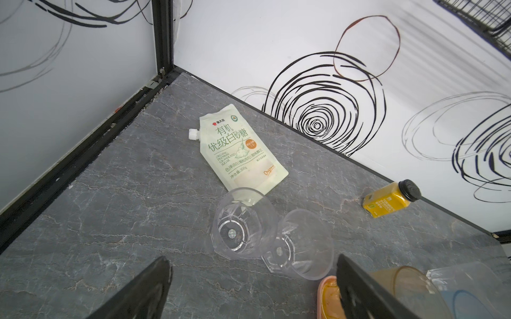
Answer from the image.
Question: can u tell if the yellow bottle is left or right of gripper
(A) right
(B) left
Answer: A

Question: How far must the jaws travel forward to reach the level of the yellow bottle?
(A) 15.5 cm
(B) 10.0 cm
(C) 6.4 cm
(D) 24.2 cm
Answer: D

